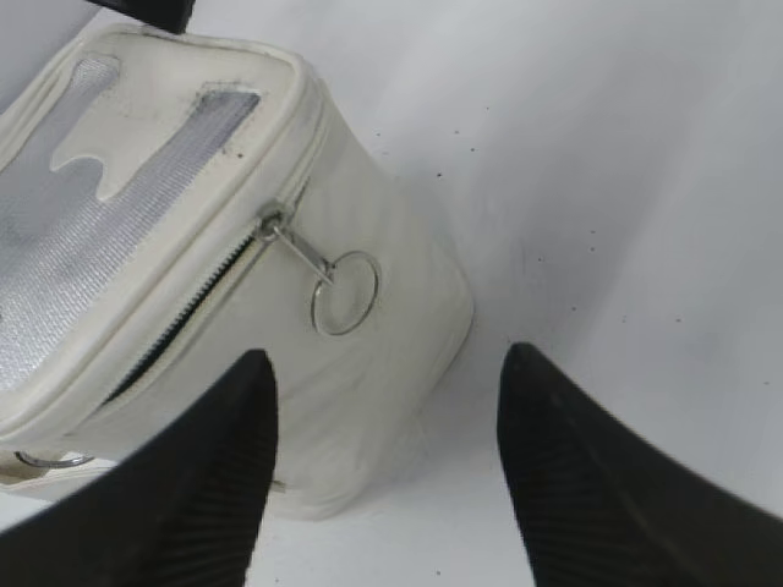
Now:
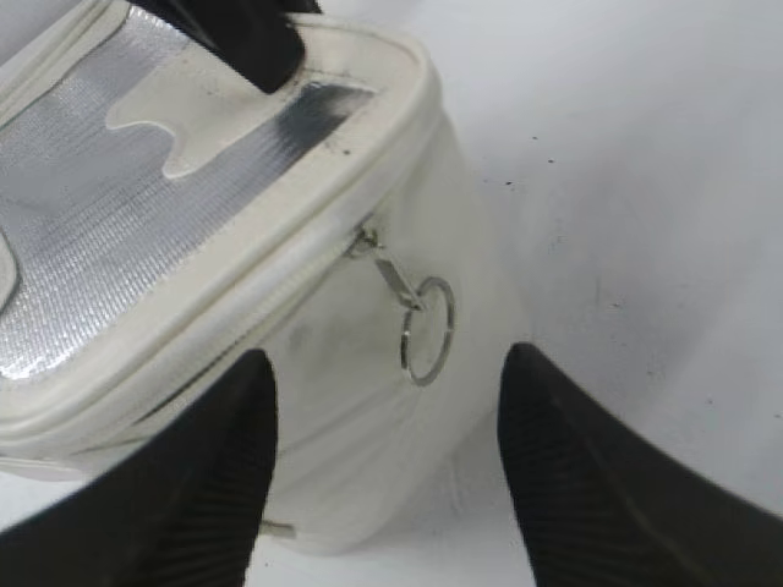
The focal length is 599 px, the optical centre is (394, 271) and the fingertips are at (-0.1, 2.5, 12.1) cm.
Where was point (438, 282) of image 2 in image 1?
[361, 255]
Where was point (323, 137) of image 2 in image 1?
[221, 145]
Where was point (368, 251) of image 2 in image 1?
[278, 234]
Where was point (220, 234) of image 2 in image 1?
[151, 240]
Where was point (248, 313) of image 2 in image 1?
[178, 300]
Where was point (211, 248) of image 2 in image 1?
[145, 253]
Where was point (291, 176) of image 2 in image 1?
[197, 182]
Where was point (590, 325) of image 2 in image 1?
[519, 279]
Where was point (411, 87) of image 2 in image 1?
[288, 91]
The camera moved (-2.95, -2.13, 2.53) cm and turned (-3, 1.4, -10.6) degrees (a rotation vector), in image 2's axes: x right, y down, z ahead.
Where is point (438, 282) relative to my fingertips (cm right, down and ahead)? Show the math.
In image 1: (361, 255)
Lens distortion: small
Corrected for the turn = (361, 255) rotated by (3, -1.4, 10.6) degrees = (353, 216)
Shift in x = 353 - 438 = -85 px
Pixels from centre = 353 - 394 = -41 px
Depth = (focal length * move right - pixels from centre * move ahead) / shift = (599 * (-2.95) - (-41) * 2.53) / (-85) = (-1767.05 - (-103.73)) / (-85) = -1663.32 / (-85) = 19.6 cm
Right of the camera = (x - centre x) * depth / focal length = (438 - 394) * 19.6 / 599 = 1.4 cm
Down from the camera = (y - centre y) * depth / focal length = (282 - 271) * 19.6 / 599 = 0.4 cm
From the fingertips = (right, down, depth) - fingertips = (1.4, 0.4, 19.6) - (-0.1, 2.5, 12.1) = (1.5, -2.1, 7.5) cm
Is that point where the fingertips would close? no
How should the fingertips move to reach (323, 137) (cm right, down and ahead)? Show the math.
In image 1: (221, 145)
Lens distortion: small
Corrected for the turn = (221, 145) rotated by (3, -1.4, 10.6) degrees = (232, 79)
Shift in x = 232 - 323 = -91 px
Pixels from centre = 232 - 394 = -162 px
Depth = (focal length * move right - pixels from centre * move ahead) / shift = (599 * (-2.95) - (-162) * 2.53) / (-91) = (-1767.05 - (-409.86)) / (-91) = -1357.19 / (-91) = 14.9 cm
Right of the camera = (x - centre x) * depth / focal length = (323 - 394) * 14.9 / 599 = -1.8 cm
Down from the camera = (y - centre y) * depth / focal length = (137 - 271) * 14.9 / 599 = -3.3 cm
From the fingertips = (right, down, depth) - fingertips = (-1.8, -3.3, 14.9) - (-0.1, 2.5, 12.1) = (-1.7, -5.8, 2.8) cm
Is that point where the fingertips would close? no
